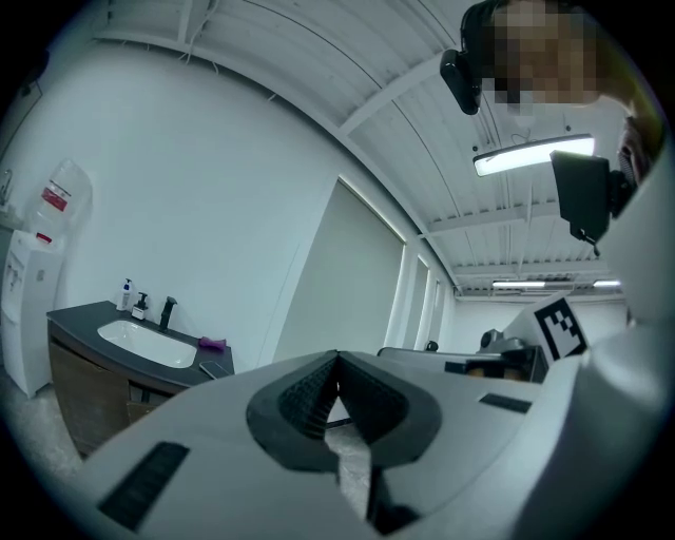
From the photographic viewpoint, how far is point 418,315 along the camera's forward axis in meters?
2.687

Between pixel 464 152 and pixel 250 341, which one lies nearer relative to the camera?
pixel 250 341

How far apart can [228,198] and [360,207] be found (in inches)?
56.61

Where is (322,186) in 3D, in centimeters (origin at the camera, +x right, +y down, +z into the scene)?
(-12.2, -76.5, 133.6)

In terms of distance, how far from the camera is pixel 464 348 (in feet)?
11.241

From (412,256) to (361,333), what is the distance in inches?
58.08

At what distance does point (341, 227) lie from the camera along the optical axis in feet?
5.414

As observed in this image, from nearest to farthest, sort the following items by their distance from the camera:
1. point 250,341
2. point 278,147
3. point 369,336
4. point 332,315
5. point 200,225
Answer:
point 200,225 → point 250,341 → point 278,147 → point 332,315 → point 369,336

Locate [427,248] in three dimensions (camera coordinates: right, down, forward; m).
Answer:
(1.760, -0.434, 2.803)

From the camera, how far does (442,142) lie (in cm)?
119.1

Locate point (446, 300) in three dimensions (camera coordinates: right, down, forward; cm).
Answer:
(273.1, 71.9, 345.0)

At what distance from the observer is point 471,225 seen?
1837 mm

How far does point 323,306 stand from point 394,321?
124.0cm

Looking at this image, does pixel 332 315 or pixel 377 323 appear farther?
pixel 377 323

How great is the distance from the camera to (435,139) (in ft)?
3.915

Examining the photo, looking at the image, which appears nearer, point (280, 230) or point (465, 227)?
point (280, 230)

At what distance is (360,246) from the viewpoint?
1817 millimetres

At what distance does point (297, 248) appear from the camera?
117.5 cm

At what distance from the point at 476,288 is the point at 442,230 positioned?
10.350ft

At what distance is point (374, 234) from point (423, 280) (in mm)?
1605

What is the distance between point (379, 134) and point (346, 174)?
1.889 feet

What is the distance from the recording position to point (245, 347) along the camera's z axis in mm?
900

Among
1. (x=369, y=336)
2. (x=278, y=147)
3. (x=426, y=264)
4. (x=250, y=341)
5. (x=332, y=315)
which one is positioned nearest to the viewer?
(x=250, y=341)
